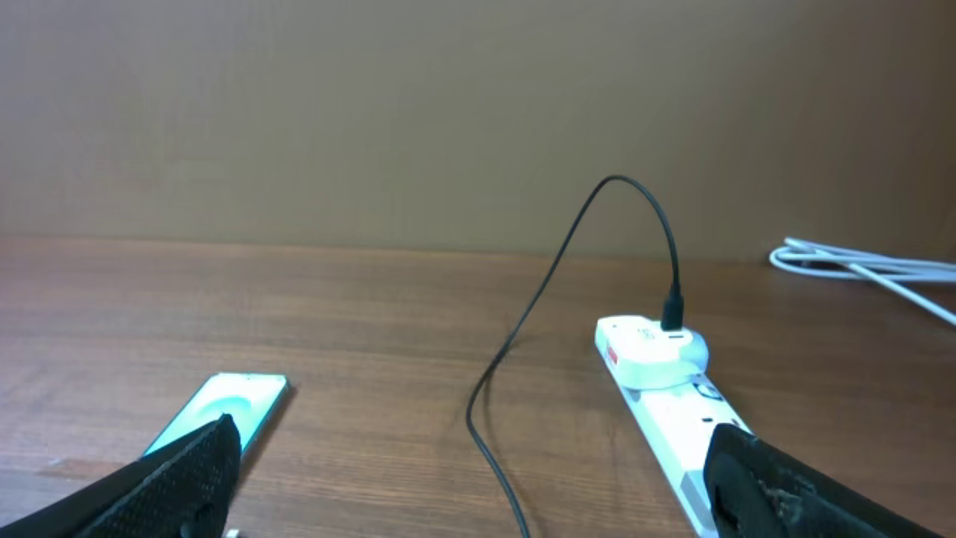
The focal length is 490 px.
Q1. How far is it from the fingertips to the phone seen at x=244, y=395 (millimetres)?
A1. Around 337 millimetres, I'd say.

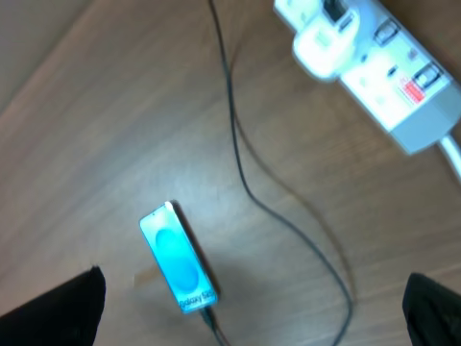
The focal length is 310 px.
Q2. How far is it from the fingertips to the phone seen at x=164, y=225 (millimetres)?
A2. Around 355 millimetres, I'd say.

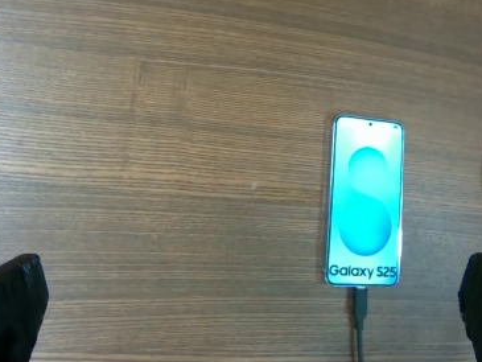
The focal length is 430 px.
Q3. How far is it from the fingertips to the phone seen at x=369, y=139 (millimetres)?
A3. Around 307 millimetres, I'd say.

